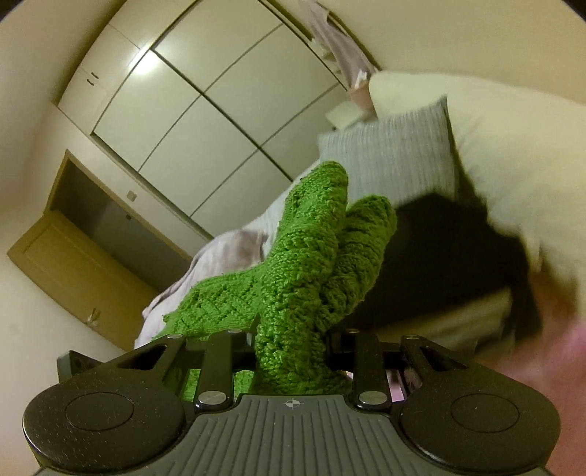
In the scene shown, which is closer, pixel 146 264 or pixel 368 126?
pixel 368 126

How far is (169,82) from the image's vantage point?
1596 millimetres

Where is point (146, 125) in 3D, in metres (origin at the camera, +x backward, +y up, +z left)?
(-1.769, 1.015, 1.109)

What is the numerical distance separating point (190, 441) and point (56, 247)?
294.8cm

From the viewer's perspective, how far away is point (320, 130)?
74.13 inches

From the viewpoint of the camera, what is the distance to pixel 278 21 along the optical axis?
1.39 metres

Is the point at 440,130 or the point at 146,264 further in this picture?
the point at 146,264

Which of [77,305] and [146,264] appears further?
[146,264]

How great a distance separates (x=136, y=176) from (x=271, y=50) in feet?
4.81

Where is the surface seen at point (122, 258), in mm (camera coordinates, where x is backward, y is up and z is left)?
(-2846, -35, 1968)

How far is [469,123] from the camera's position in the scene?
0.44 metres

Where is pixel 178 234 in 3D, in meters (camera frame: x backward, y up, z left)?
(-2.334, 0.184, 0.986)

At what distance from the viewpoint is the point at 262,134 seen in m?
1.89

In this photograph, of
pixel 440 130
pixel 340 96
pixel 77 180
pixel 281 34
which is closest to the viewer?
pixel 440 130

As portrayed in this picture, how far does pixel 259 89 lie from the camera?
1694 millimetres

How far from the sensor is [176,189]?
82.95 inches

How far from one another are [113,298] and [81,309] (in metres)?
0.36

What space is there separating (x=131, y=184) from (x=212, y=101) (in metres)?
0.98

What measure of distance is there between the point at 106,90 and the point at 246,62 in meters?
1.14

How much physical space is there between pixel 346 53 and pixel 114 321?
273.4 centimetres

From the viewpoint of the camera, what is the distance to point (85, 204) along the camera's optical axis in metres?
2.35

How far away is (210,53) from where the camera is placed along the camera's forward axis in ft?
4.93

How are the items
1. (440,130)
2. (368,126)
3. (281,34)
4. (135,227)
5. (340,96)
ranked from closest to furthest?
(440,130) → (368,126) → (281,34) → (340,96) → (135,227)
